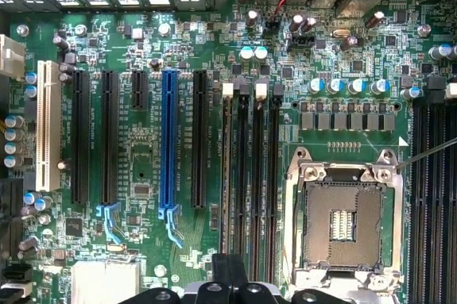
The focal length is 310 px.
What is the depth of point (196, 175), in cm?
20.7
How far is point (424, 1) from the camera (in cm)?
20.1
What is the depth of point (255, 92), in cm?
19.4
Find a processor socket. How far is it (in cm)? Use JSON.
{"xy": [342, 225], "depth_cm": 20.7}
